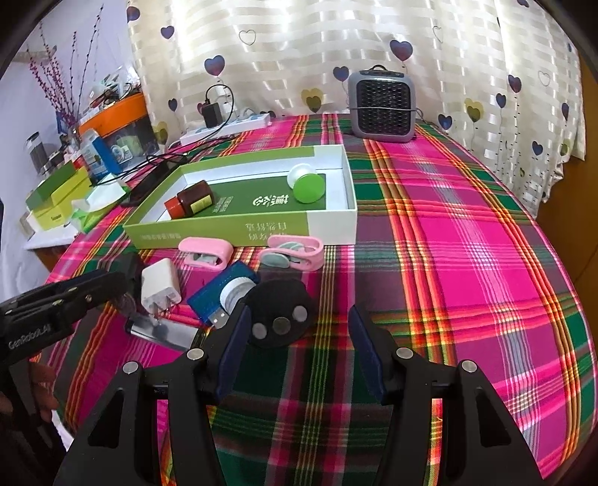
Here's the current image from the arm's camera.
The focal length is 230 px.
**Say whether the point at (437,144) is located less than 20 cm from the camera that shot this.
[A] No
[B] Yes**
[A] No

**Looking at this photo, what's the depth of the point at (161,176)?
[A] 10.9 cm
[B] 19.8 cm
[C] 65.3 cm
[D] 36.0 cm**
[D] 36.0 cm

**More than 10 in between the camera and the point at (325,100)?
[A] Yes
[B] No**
[A] Yes

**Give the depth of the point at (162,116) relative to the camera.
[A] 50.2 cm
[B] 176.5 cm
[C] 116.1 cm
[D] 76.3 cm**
[A] 50.2 cm

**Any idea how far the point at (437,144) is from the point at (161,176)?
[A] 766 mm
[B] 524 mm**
[B] 524 mm

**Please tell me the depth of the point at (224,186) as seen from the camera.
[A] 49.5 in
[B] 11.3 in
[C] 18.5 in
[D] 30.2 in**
[B] 11.3 in

